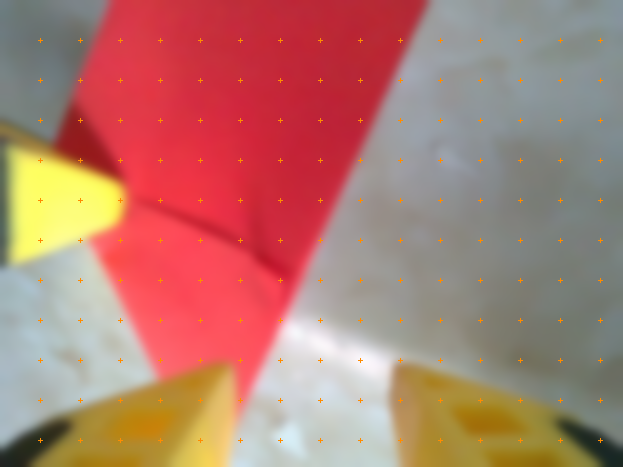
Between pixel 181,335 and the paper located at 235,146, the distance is 7.5 cm.
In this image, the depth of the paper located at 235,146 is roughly 13.2 cm.
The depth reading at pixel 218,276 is 13.9 cm.
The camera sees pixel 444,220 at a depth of 11.8 cm.
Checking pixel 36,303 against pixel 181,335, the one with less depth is pixel 181,335.
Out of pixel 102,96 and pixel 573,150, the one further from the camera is pixel 102,96.
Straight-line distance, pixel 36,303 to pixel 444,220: 18.8 cm.
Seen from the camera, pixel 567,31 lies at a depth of 10.3 cm.
